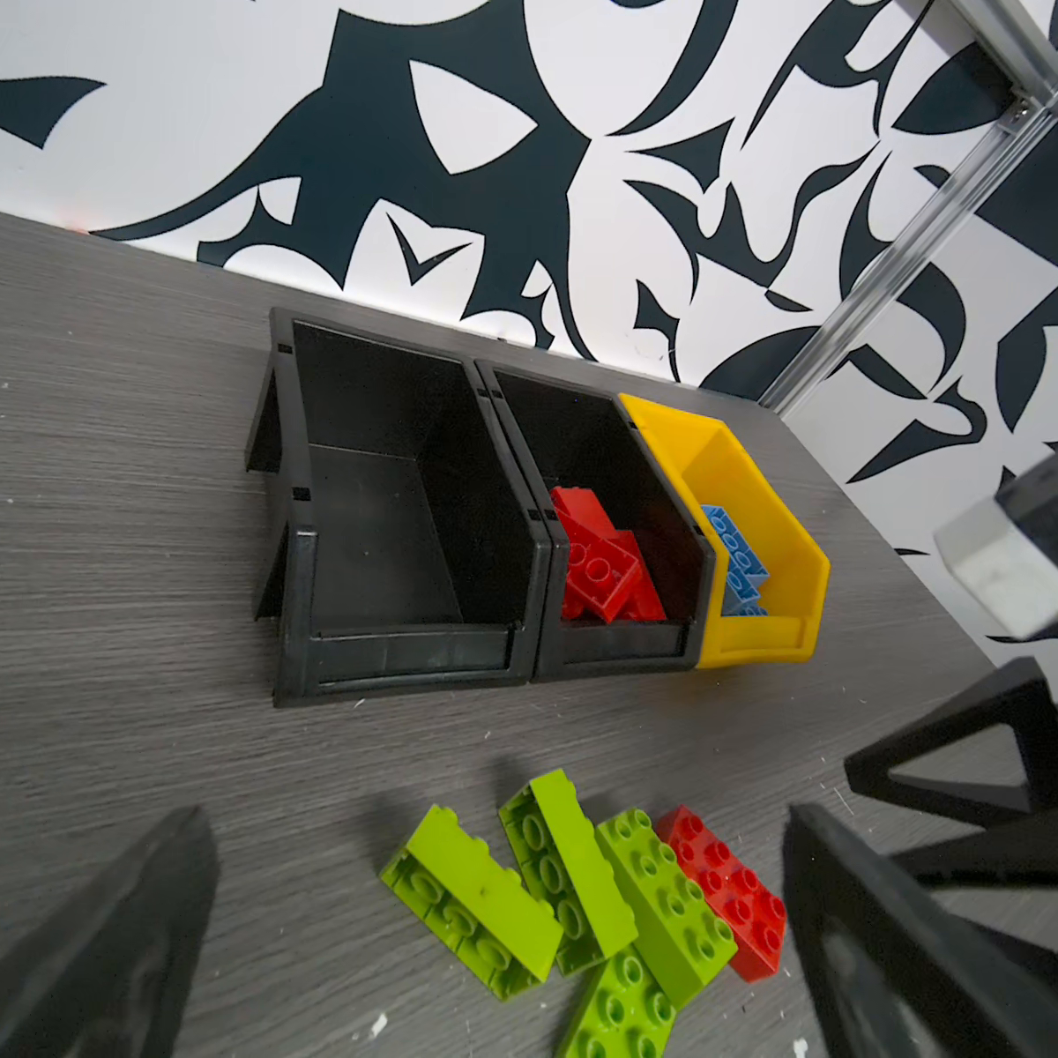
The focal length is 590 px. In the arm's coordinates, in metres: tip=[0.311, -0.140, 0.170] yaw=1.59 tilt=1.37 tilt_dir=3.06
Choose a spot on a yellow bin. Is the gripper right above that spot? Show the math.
Yellow bin: pixel (759, 642)
Spot straight below the gripper: below the picture
Offset right in the picture ≈ 0.251 m
Offset up in the picture ≈ 0.202 m
Picture right, in the arm's axes = (cos(yaw), sin(yaw)) = (cos(1.59), sin(1.59)) = (-0.019, 1.000)
Picture up, in the arm's axes = (-sin(yaw), cos(yaw)) = (-1.000, -0.019)
Move = offset right × picture right + offset up × picture up = 0.251 × (-0.019, 1.000) + 0.202 × (-1.000, -0.019) = (-0.207, 0.247) m
Goal = tip + move = (0.311, -0.140) + (-0.207, 0.247) = (0.104, 0.107) m
Length of the move = √((-0.207)² + 0.247²) = 0.322 m
Lined up (within 0.02 m)? 0.322 ≥ 0.02, so no
